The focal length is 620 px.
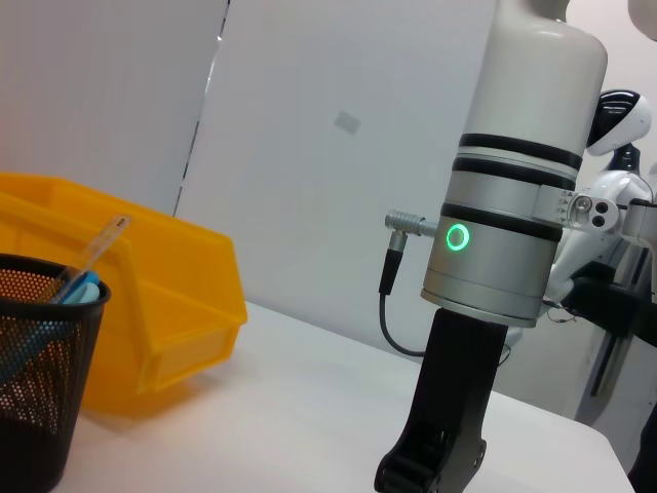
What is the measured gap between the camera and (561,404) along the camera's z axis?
2.20 metres

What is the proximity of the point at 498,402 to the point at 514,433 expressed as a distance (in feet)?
0.30

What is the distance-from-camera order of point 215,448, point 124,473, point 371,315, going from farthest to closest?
1. point 371,315
2. point 215,448
3. point 124,473

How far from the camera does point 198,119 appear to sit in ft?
2.75

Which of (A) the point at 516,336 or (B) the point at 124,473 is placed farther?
(A) the point at 516,336

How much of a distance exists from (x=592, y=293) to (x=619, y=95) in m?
0.63

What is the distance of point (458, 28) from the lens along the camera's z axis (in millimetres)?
767

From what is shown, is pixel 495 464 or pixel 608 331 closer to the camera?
pixel 495 464

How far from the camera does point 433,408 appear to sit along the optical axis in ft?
1.06

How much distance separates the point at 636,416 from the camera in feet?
6.07

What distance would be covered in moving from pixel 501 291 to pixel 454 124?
51.6cm

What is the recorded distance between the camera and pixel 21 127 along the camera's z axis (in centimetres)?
55.6

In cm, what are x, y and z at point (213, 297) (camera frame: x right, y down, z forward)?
(-9.1, 4.0, 52.3)

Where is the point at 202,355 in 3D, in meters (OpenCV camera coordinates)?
(-0.089, 0.080, 0.469)

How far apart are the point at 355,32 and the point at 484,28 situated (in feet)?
0.51

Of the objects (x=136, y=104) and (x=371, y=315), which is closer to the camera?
(x=136, y=104)

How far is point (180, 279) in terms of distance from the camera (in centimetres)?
53.0

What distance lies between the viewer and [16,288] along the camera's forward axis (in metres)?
0.35

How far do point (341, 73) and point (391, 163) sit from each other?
0.13 meters

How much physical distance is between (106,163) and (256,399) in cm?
32.7

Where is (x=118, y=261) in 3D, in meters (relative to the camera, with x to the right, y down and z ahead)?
(-0.128, 0.008, 0.396)

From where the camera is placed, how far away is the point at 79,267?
1.152 ft

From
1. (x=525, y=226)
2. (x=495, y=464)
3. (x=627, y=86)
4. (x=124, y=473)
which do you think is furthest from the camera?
(x=627, y=86)
